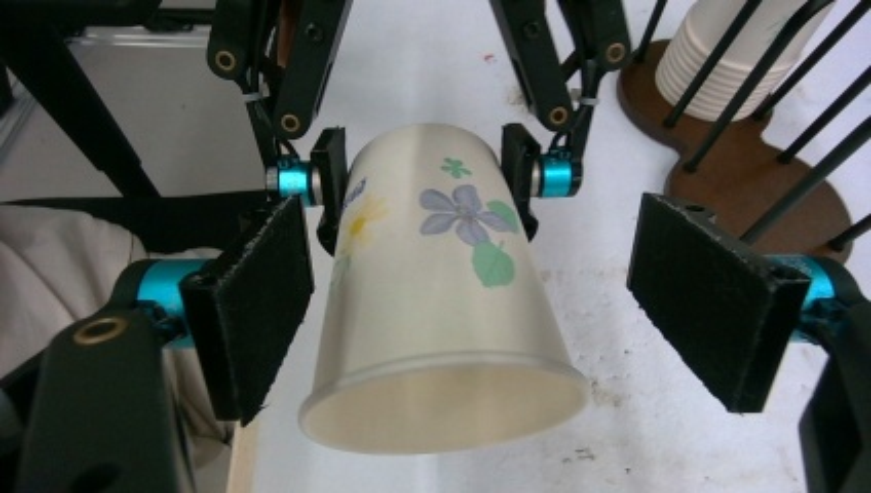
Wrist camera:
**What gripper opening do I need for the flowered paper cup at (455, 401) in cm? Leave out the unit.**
5

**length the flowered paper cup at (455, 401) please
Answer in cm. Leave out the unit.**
9

